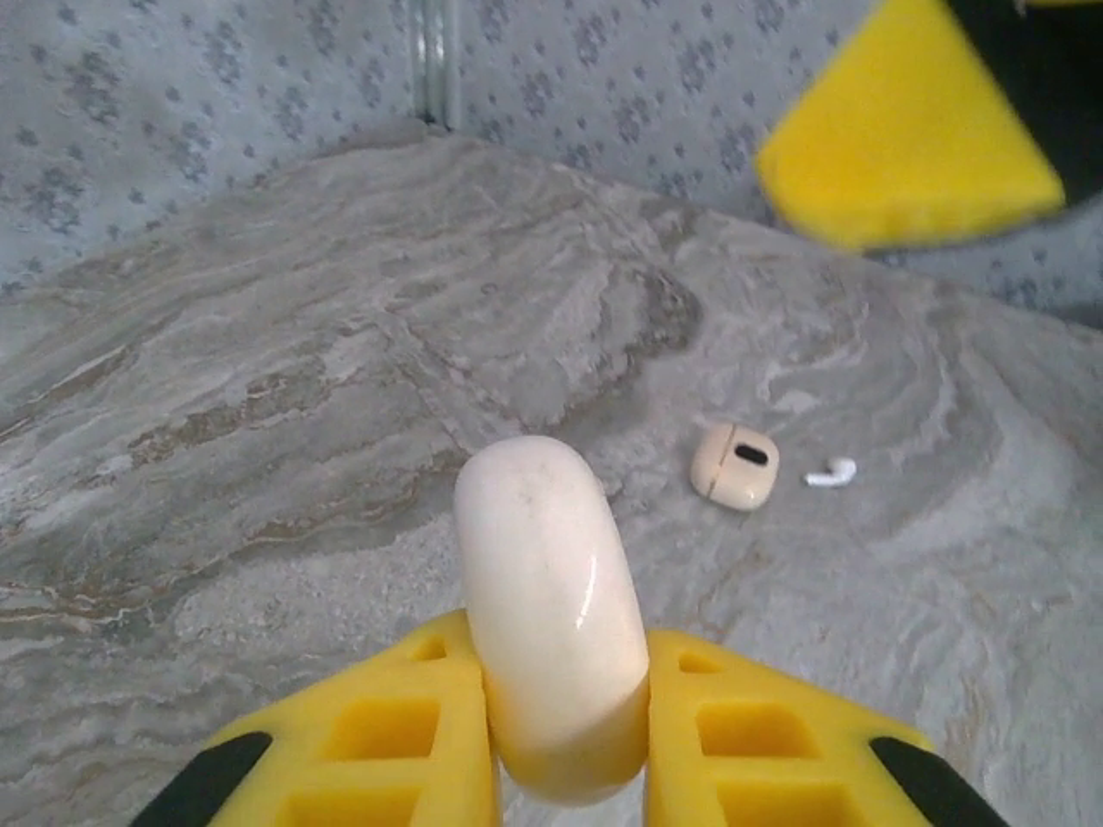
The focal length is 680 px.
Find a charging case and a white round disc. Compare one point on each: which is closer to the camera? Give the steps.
Charging case: at (735, 467), depth ≈ 36.5 cm
White round disc: at (548, 569), depth ≈ 7.4 cm
Comparison: 7.4 < 36.5
Closer: white round disc
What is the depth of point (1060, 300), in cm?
58.7
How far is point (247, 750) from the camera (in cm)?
6.2
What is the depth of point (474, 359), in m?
0.448
